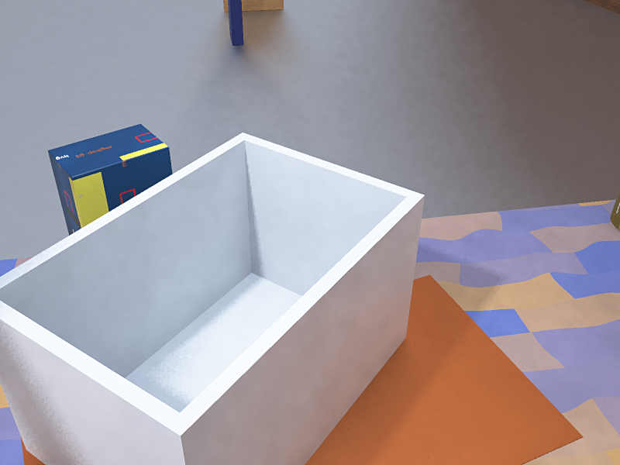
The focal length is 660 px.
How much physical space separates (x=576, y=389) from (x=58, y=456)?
45.4cm

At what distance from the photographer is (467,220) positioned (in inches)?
32.83

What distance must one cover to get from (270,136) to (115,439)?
2.07m

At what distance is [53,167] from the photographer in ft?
2.12

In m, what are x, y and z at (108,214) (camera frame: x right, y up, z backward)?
(-0.164, 0.015, -0.535)

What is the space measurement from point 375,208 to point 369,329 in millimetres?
108

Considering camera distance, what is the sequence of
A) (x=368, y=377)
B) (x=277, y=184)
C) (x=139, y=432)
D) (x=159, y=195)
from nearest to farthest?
(x=139, y=432), (x=159, y=195), (x=368, y=377), (x=277, y=184)

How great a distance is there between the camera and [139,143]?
653 mm

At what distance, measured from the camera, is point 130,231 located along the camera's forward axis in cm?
55.0

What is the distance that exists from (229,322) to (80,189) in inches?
7.71

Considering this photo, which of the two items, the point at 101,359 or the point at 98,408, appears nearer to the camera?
the point at 98,408

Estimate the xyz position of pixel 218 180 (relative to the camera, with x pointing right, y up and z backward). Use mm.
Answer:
(-88, 49, -628)

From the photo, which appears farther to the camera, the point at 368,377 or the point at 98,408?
the point at 368,377

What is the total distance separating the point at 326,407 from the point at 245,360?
0.514 ft

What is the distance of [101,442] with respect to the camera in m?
0.44

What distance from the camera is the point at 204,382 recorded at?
609 mm

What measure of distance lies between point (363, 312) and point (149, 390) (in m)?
0.22

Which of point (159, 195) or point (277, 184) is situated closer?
point (159, 195)

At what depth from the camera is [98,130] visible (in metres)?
2.46

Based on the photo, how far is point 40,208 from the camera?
6.662ft

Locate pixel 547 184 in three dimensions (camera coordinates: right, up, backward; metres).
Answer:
(0.785, 0.158, -2.174)

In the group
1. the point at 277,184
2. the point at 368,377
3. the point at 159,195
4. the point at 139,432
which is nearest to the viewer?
the point at 139,432

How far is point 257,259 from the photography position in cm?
72.1
